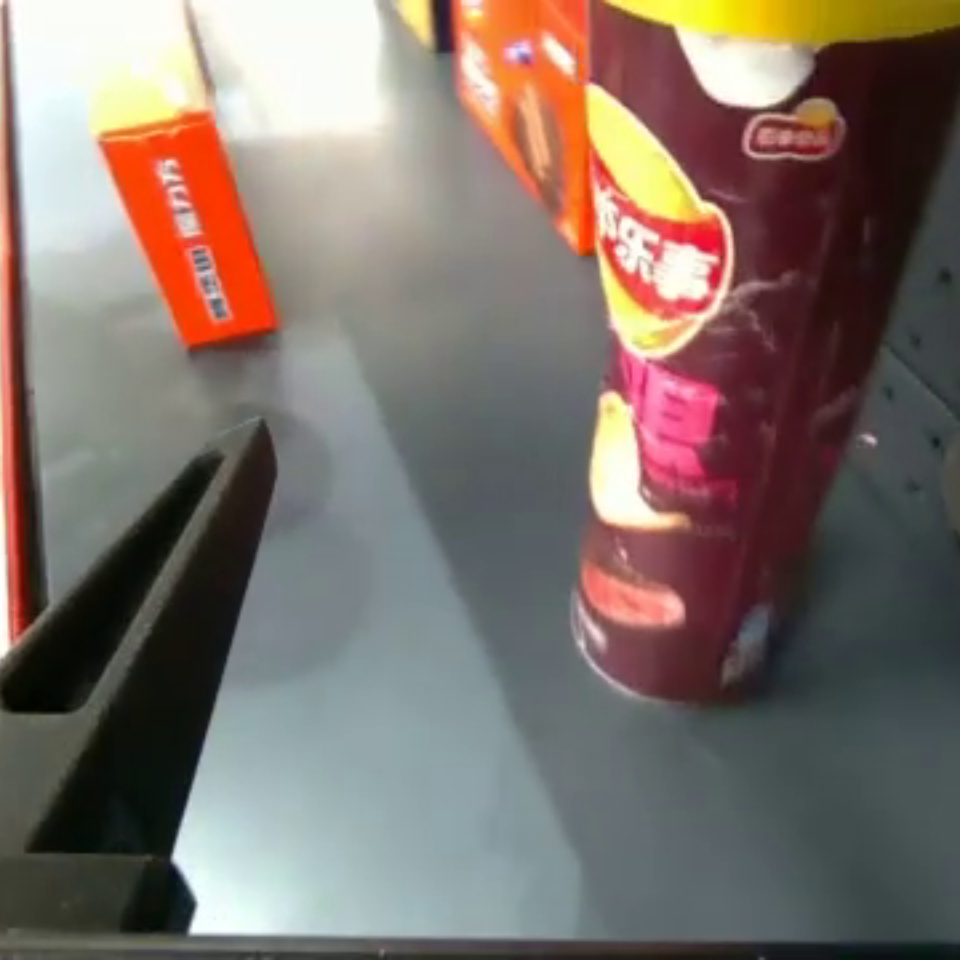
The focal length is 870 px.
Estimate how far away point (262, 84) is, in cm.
53.7
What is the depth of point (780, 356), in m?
0.17
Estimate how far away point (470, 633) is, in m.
0.29
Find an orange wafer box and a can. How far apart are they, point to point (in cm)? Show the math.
Orange wafer box: at (150, 105), depth ≈ 31.8 cm
Can: at (766, 102), depth ≈ 13.3 cm
Difference across the image ≈ 20.0 cm
Depth difference = 31.8 − 13.3 = 18.5 cm
Total distance = √(difference across the image² + depth difference²) = √(20.0² + 18.5²) = 27.2 cm
